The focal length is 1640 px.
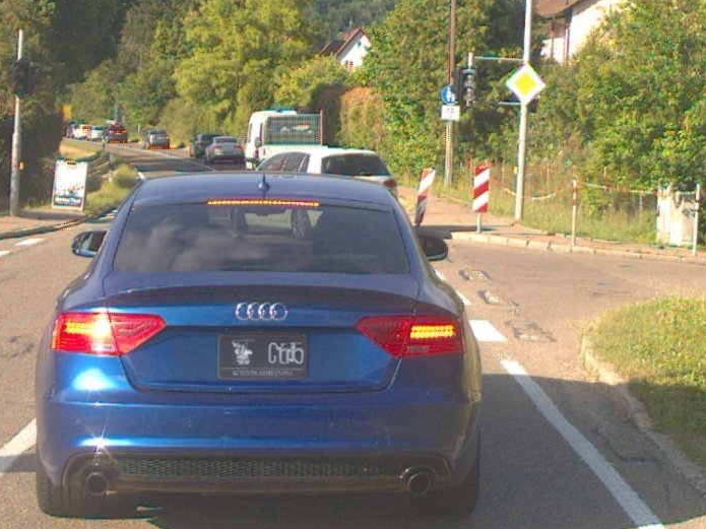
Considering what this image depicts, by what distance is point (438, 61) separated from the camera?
54.0m

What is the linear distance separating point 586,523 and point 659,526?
0.98 feet

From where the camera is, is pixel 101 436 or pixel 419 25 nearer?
pixel 101 436

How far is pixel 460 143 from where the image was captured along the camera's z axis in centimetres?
5540

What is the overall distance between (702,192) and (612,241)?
2.31 metres

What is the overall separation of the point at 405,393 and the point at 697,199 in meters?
24.2

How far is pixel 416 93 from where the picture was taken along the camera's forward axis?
54729 millimetres

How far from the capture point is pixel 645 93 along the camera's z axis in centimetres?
2944

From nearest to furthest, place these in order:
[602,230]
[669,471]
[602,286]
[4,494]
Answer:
[4,494], [669,471], [602,286], [602,230]

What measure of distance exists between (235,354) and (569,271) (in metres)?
16.5

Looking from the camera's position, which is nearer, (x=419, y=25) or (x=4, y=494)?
(x=4, y=494)

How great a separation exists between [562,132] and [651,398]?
41.5 meters

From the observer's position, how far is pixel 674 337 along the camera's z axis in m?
12.2

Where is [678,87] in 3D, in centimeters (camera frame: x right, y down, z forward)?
(578, -298, 2887)

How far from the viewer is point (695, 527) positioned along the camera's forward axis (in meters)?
6.88

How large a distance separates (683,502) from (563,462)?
3.26ft

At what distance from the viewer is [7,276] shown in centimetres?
2025

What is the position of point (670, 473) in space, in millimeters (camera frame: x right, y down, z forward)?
(1528, 954, 7929)

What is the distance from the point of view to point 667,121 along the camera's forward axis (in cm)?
2912

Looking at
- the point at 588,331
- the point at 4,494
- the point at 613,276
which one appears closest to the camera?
the point at 4,494

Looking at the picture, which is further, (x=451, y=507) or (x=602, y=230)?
(x=602, y=230)

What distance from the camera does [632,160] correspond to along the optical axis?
102ft

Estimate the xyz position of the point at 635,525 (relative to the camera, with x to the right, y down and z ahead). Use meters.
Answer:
(1.16, 1.02, 6.78)
